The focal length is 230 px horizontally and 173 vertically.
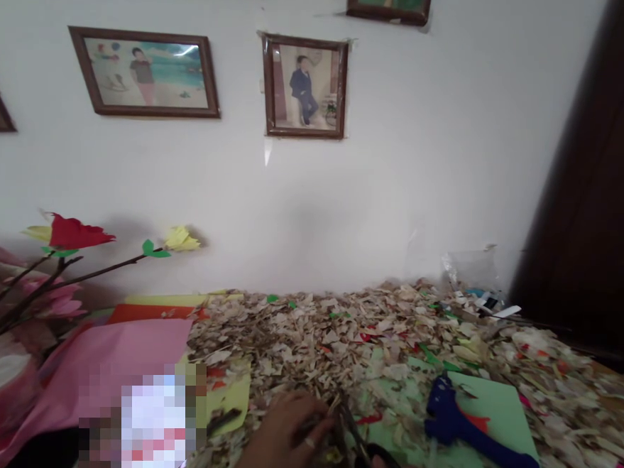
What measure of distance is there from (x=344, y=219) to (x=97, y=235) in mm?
476

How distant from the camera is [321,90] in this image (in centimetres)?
42.5

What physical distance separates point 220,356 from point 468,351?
16.86 inches

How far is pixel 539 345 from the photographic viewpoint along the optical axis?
432 mm

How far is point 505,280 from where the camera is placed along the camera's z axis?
2.164ft

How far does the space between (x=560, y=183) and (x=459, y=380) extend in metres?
0.618

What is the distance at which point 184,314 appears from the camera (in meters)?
0.501

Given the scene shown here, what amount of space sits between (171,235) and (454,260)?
69.8 centimetres

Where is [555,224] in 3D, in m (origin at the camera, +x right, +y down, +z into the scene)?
(0.610, -0.030, 0.566)

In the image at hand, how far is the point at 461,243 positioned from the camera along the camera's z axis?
61.3 cm

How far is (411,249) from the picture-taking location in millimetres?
598

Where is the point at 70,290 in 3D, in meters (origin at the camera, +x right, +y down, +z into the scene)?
(-0.437, 0.136, 0.404)

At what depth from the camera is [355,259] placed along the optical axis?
0.593 metres

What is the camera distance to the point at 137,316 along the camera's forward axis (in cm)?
48.1

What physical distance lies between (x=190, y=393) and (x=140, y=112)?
68.3 centimetres

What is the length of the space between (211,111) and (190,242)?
31.9cm

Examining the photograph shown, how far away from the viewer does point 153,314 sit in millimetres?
488

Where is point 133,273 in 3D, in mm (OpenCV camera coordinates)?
(-428, 127, 537)
